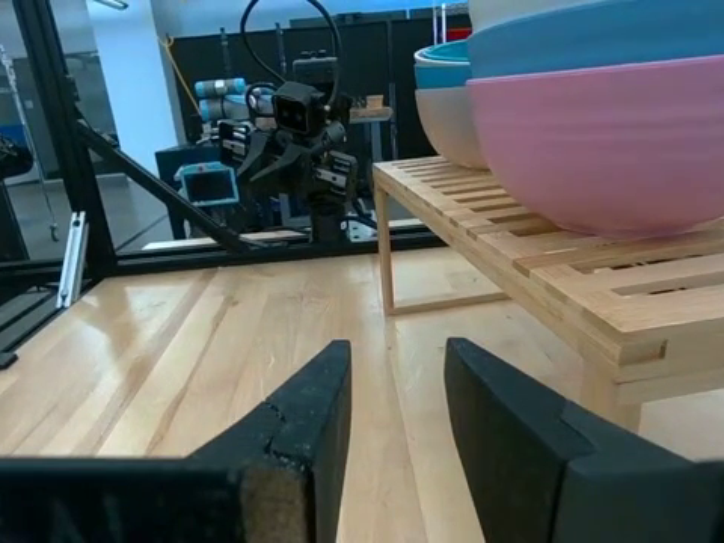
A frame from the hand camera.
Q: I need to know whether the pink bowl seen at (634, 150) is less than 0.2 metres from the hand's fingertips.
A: yes
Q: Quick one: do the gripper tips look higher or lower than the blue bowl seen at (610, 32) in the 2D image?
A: The gripper tips are lower in the 2D image.
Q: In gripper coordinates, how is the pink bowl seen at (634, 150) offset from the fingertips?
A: Go 10.5 centimetres to the right, 3.4 centimetres up and 10.6 centimetres forward.
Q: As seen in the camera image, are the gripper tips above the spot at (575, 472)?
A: Yes.
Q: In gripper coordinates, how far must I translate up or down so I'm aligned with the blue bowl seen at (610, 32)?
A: The up/down move of the end effector in its own frame that lines it up with the blue bowl seen at (610, 32) is 7.7 centimetres up.
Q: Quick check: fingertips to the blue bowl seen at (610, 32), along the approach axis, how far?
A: 10.2 centimetres ahead.
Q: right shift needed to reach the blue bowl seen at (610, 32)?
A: yes
